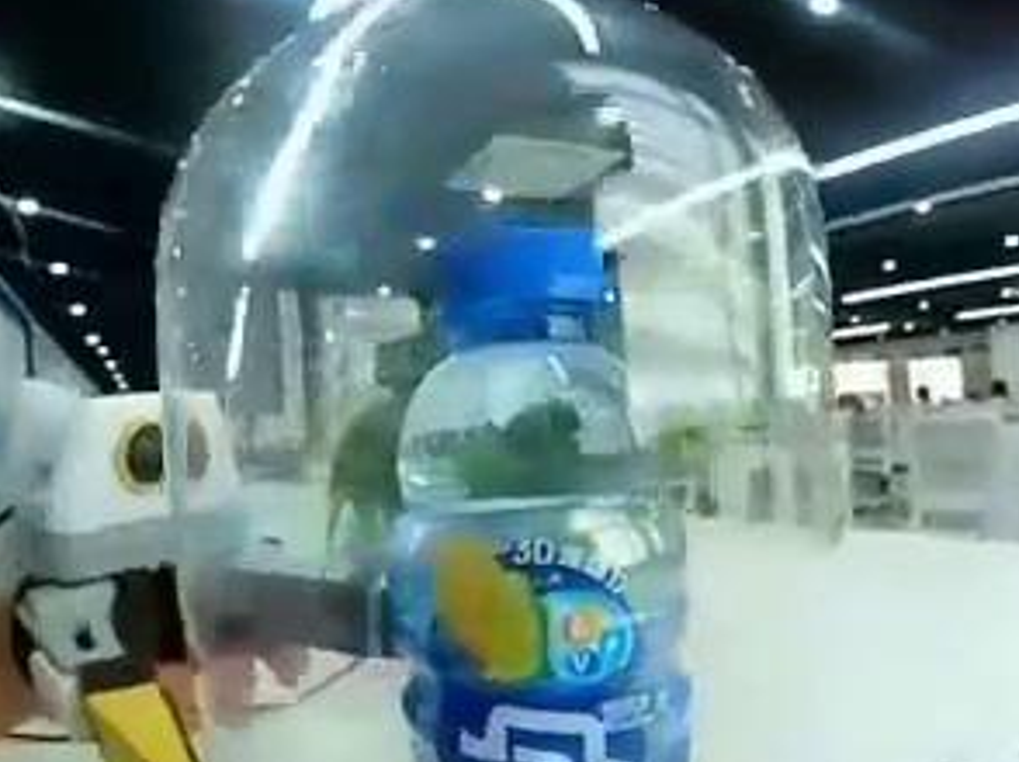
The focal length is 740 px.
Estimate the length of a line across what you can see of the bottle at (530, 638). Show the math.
Physical span ~ 6.0 cm
Edge pixels: (399, 644), (679, 632)
Apparent span = sqrt((679 - 399)**2 + (644 - 632)**2) = 280 px
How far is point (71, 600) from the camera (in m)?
0.213
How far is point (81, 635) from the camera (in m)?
0.206
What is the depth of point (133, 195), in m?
3.845
